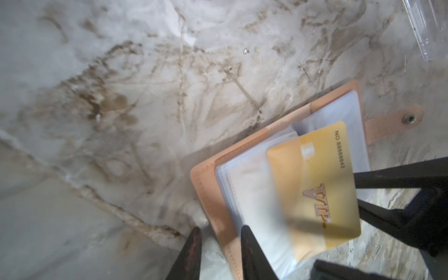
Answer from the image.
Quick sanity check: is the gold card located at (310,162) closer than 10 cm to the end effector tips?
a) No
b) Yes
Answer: b) Yes
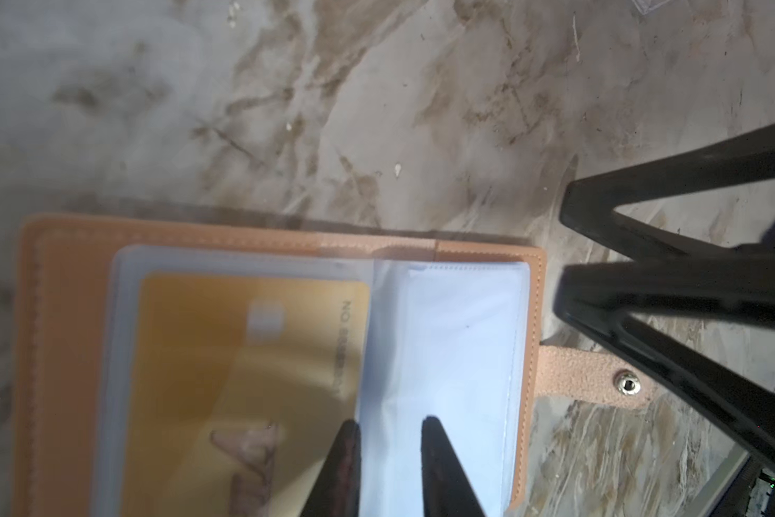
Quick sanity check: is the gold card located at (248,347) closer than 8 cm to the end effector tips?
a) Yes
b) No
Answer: a) Yes
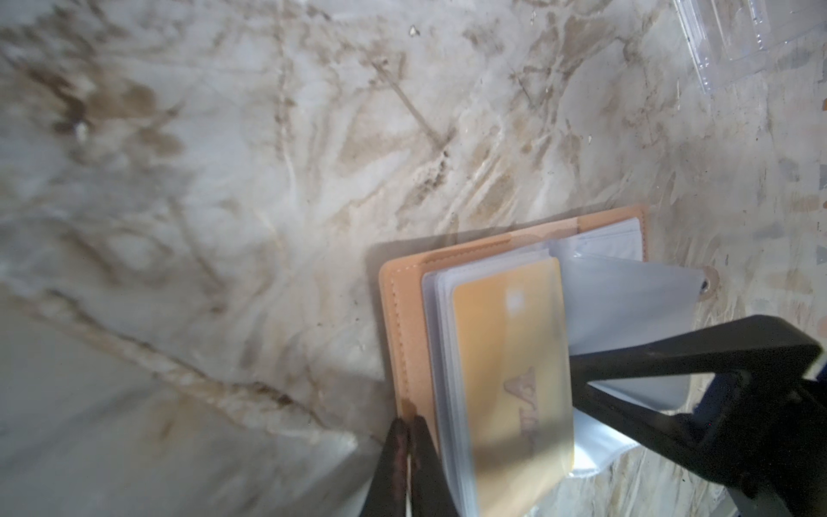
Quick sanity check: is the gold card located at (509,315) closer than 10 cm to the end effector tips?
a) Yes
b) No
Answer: a) Yes
